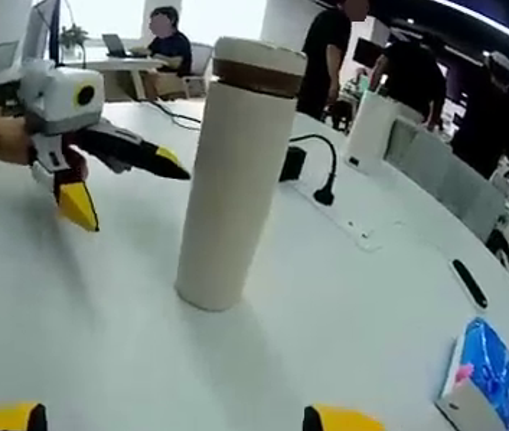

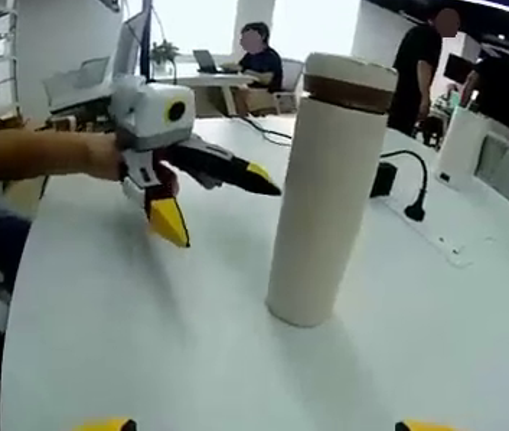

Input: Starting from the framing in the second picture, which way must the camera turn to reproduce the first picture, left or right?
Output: right
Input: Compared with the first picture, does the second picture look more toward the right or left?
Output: left
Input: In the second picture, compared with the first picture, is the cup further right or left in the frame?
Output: right
